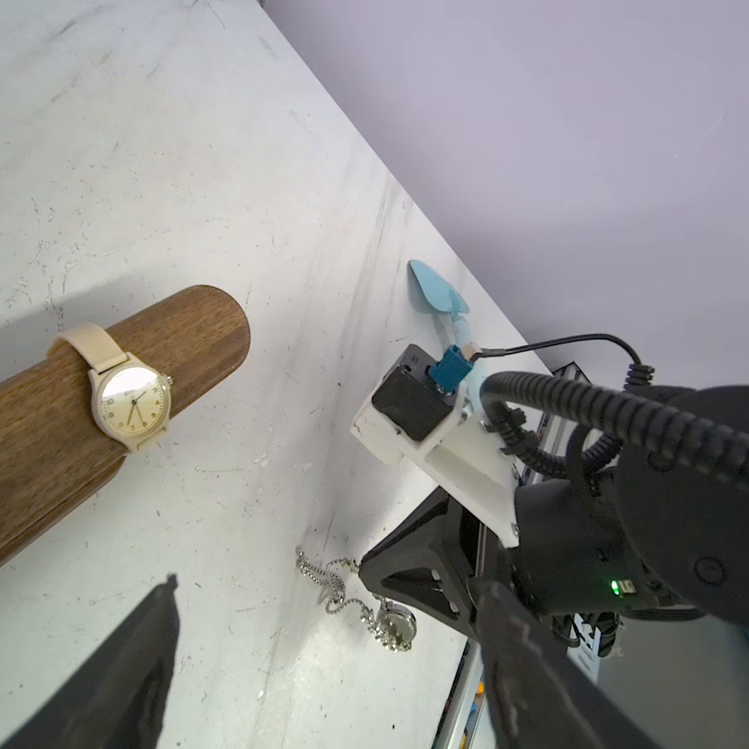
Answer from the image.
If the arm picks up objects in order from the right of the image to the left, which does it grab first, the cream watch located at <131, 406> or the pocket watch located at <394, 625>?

The pocket watch.

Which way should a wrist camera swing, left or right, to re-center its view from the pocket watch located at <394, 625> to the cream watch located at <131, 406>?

Left.

